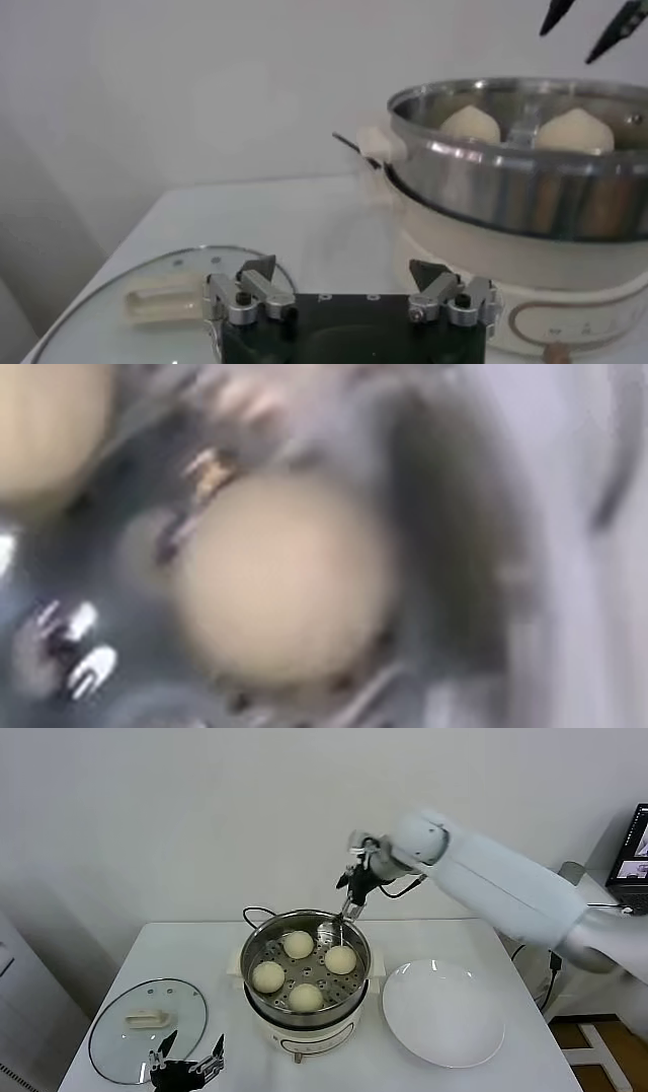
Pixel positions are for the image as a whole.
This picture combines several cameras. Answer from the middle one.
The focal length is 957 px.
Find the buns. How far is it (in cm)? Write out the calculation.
Pixel: (288, 573)
Edges: (194, 526), (374, 641)
Apparent size = sqrt((374 - 194)**2 + (641 - 526)**2) = 214 px
Real size ~ 7.1 cm
Depth = focal length * real size / apparent size = 957 * 7.1 / 214 = 31.8 cm
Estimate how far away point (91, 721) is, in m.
0.325
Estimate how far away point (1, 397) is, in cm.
30.5
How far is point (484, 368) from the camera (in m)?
0.558
